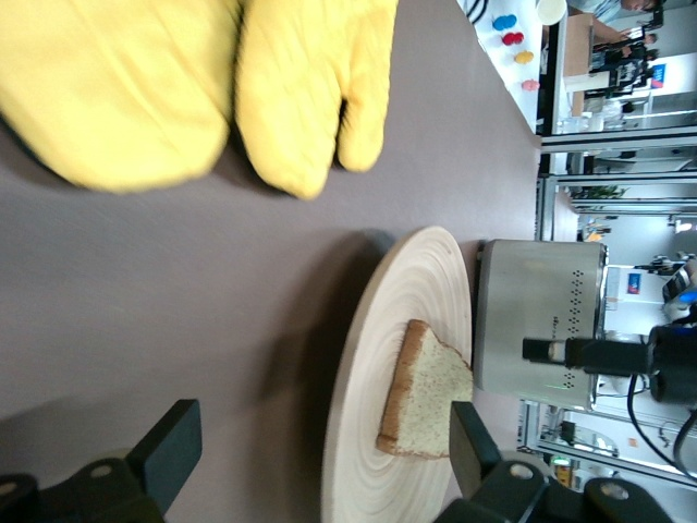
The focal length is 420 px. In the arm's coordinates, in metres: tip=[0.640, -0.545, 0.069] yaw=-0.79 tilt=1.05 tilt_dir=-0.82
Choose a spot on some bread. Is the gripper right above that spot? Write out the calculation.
Bread: at (430, 391)
Going straight down, the gripper lands at: (199, 391)
Gap right in the image ≈ 0.222 m
Gap up in the image ≈ -0.078 m
Image right, in the arm's axes = (cos(yaw), sin(yaw)) = (cos(-0.79), sin(-0.79)) = (0.704, -0.710)
Image up, in the arm's axes = (-sin(yaw), cos(yaw)) = (0.710, 0.704)
Move = gap right * image right + gap up * image up = 0.222 * (0.704, -0.710) + (-0.078) * (0.710, 0.704) = (0.101, -0.213) m
New position = tip + move = (0.640, -0.545) + (0.101, -0.213) = (0.741, -0.758) m
Distance to move = sqrt(0.101^2 + (-0.213)^2) = 0.236 m
Lined up (within 0.02 m)? 0.236 >= 0.02, so no
